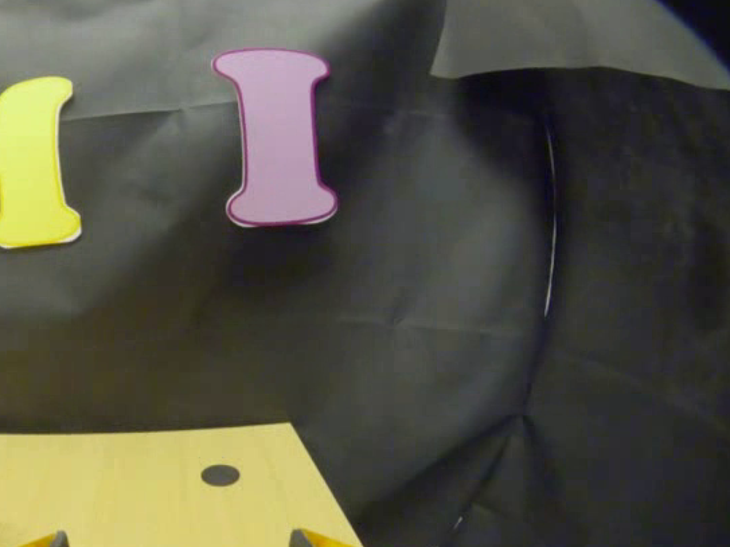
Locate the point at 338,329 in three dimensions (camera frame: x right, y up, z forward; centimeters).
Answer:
(-3.9, -9.1, 64.3)

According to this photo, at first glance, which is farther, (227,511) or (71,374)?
(71,374)

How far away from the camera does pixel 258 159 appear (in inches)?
22.77

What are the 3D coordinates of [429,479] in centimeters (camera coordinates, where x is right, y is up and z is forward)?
(14.6, -39.4, 72.8)

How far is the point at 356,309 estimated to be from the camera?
2.118 ft

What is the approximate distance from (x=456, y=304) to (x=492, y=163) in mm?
258

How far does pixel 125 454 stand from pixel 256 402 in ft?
0.709

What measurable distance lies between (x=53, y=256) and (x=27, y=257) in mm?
41

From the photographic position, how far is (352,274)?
636 millimetres

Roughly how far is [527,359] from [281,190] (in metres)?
0.480

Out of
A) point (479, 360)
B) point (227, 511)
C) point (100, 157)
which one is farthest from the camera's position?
point (479, 360)

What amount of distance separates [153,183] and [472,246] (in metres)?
0.466

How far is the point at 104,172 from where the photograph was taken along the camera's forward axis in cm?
52.2

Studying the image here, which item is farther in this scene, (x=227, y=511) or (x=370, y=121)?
(x=370, y=121)

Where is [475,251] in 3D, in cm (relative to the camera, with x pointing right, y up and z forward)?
(17.4, 4.5, 67.9)

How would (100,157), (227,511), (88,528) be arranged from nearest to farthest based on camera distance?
(88,528) → (227,511) → (100,157)

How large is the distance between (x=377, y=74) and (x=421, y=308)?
1.301 feet

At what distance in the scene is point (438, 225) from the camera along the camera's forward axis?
0.664 m

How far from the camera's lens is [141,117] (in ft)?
1.750

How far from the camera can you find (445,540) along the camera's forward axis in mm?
782

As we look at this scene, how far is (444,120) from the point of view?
0.651 meters

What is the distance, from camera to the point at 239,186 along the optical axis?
575 mm

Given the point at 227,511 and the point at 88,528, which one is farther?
the point at 227,511
